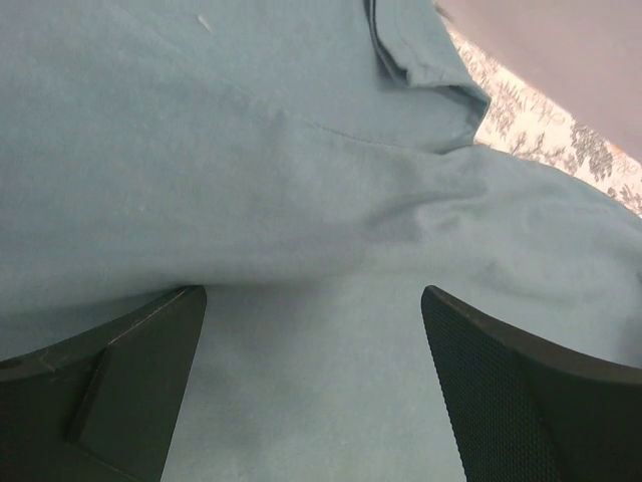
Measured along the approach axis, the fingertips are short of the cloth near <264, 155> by 2 in.
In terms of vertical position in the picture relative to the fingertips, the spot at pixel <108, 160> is further up.
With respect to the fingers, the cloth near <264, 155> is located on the left.
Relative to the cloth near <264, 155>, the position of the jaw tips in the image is lower.
